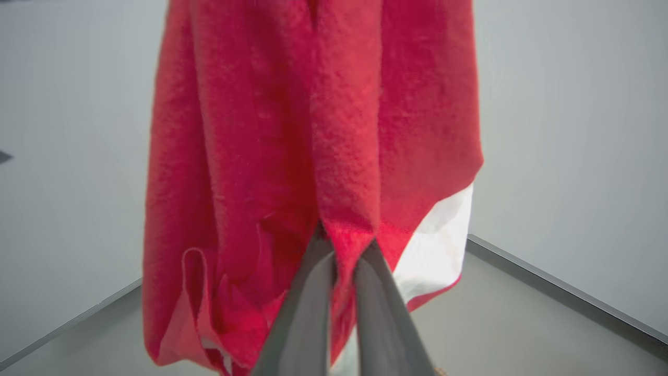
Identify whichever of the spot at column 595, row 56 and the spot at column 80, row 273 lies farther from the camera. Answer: The spot at column 80, row 273.
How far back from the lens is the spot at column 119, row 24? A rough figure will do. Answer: 330 mm.
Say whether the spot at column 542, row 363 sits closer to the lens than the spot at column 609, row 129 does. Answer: No.
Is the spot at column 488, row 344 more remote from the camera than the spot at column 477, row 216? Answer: No.
